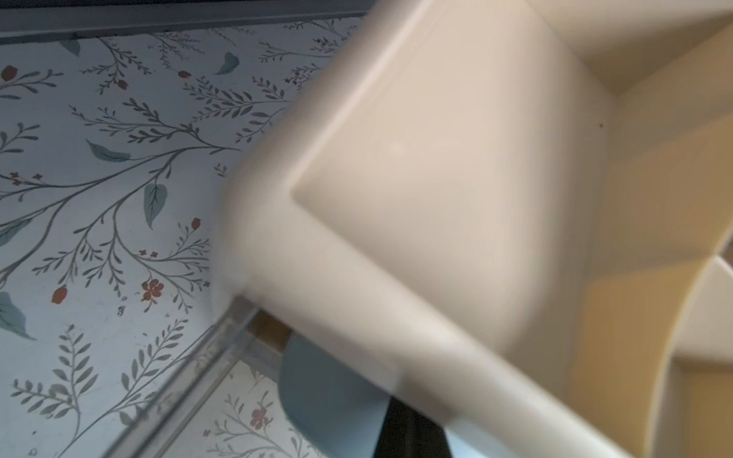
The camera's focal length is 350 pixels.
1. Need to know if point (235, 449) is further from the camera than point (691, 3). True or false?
True.
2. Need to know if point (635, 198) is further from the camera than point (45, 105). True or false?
False.
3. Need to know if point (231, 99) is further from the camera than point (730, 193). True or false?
True.
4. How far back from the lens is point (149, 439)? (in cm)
24.9 centimeters.
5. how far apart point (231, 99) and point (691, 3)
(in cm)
32.1 centimeters.
